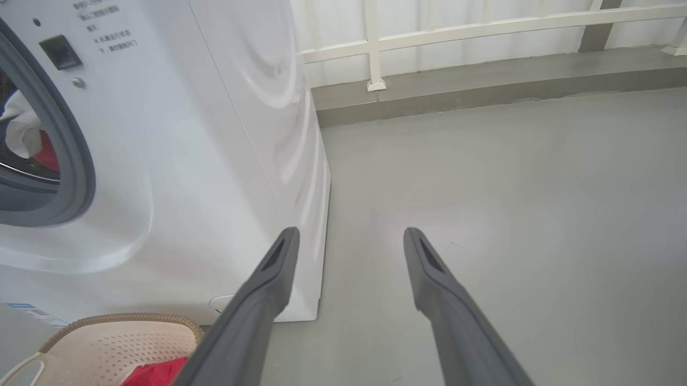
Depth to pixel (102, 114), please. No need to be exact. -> 9 in from the camera.
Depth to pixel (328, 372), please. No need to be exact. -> 17 in from the camera.
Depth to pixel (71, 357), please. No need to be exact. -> 16 in from the camera.
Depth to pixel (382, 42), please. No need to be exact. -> 39 in from the camera.
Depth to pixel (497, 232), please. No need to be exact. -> 23 in from the camera.
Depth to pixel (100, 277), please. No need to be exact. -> 15 in from the camera.
